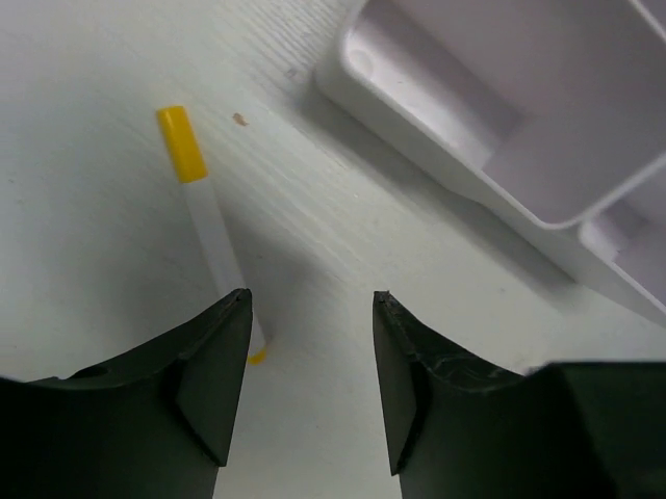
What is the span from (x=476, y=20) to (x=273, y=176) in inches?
3.88

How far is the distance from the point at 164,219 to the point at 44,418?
0.147 meters

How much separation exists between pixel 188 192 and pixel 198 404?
0.374 ft

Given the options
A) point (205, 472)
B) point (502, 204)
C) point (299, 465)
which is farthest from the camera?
point (299, 465)

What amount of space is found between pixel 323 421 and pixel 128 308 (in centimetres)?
11.9

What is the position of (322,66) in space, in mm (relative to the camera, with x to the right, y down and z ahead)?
(-1, -72, 157)

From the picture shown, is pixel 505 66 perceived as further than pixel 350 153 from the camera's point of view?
No

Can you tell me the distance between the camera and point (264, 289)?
0.199 meters

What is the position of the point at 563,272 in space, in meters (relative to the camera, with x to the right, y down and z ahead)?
(0.129, 0.010, 0.219)

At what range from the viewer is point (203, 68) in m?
0.167

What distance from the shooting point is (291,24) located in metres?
0.167

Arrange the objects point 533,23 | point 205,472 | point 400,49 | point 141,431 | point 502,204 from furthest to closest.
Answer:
point 400,49 → point 502,204 → point 533,23 → point 205,472 → point 141,431

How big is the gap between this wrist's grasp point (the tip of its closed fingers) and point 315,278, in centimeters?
5.1

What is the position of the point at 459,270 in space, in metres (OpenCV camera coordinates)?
(0.069, 0.009, 0.211)

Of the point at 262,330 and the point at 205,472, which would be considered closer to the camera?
the point at 205,472

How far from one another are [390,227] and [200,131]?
9.7 cm

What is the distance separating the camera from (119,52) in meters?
0.161

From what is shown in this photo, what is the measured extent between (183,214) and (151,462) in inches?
5.16

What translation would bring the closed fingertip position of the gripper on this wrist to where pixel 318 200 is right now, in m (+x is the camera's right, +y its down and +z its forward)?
(0.002, -0.041, 0.040)

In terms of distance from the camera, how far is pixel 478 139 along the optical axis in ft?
0.621

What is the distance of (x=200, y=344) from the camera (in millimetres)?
92

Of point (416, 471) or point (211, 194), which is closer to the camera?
point (416, 471)

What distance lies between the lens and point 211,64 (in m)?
0.167

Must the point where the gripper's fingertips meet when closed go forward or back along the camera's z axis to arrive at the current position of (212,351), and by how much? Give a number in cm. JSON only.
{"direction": "back", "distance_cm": 5.1}

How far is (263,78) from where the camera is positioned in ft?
0.561

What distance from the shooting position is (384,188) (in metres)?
0.193

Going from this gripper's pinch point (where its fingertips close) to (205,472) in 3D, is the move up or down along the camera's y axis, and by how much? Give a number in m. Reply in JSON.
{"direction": "down", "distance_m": 0.034}
